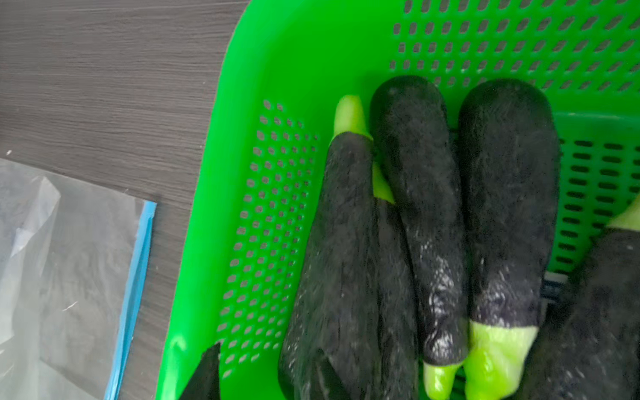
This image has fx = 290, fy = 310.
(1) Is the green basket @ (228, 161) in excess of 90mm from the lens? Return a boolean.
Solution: true
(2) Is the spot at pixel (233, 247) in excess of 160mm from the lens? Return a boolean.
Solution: false
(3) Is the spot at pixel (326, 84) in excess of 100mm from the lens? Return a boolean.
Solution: true
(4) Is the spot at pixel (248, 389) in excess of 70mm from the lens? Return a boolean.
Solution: true
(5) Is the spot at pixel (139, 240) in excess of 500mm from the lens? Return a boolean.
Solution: false
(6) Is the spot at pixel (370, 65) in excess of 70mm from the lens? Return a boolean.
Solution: true
